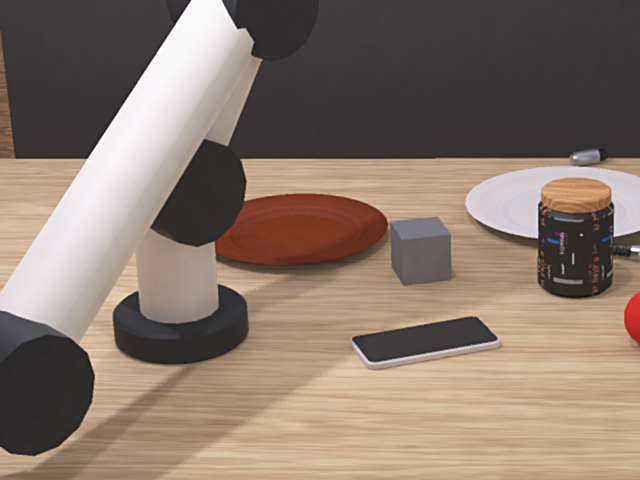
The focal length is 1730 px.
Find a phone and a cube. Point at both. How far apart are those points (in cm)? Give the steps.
Phone: at (424, 342), depth ≈ 179.9 cm
Cube: at (420, 250), depth ≈ 194.4 cm
Difference across the image ≈ 9.5 cm
Depth difference = 194.4 - 179.9 = 14.5 cm
Total distance = √(difference across the image² + depth difference²) = √(9.5² + 14.5²) = 17.3 cm
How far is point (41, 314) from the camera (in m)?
1.50
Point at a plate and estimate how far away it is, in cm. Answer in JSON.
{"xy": [301, 229], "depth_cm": 211.6}
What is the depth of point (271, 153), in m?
2.58
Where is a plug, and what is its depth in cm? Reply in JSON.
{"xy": [588, 157], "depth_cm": 228.3}
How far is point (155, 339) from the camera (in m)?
1.78
